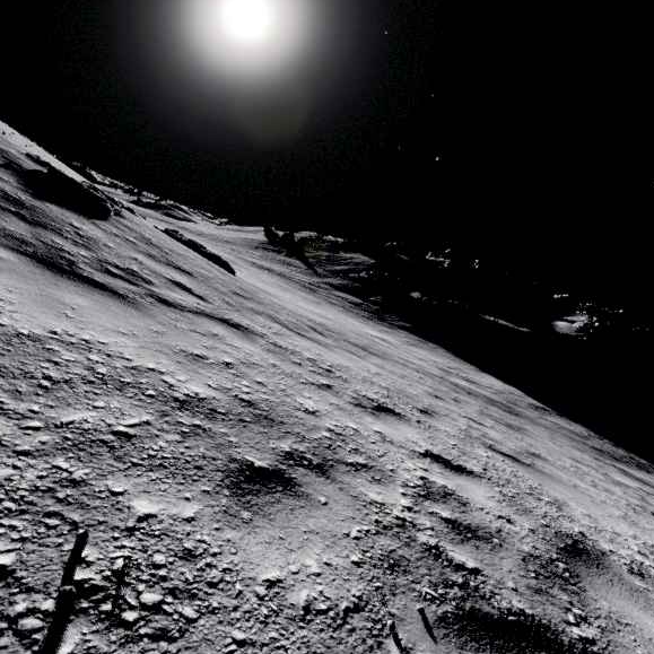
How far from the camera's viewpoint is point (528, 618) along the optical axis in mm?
1781

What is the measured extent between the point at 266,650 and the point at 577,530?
3572 mm

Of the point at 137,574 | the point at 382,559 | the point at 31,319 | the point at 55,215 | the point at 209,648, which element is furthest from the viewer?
the point at 55,215

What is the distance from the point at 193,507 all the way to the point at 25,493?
1.77 ft

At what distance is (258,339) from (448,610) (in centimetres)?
351

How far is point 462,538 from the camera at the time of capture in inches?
88.0

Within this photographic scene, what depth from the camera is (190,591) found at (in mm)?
1138

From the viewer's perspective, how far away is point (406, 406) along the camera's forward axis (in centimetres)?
529

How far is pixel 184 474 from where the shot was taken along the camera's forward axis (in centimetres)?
159

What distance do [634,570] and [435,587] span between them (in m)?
2.66

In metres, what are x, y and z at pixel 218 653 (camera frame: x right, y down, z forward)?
(-0.29, 0.88, 1.02)

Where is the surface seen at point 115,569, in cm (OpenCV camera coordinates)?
(-61, 70, 109)

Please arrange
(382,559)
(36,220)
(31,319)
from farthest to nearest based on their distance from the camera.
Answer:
(36,220)
(31,319)
(382,559)

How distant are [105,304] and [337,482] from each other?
7.85ft

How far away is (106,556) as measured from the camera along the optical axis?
1112 millimetres

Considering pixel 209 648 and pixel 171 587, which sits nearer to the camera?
pixel 209 648

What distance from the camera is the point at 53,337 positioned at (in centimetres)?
212

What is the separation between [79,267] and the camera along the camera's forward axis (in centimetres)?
374

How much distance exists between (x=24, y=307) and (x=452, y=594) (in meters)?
2.87

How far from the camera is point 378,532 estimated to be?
1893mm

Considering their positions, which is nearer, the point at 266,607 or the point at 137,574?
the point at 137,574

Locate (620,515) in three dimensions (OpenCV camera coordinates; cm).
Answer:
(402, 257, 495)
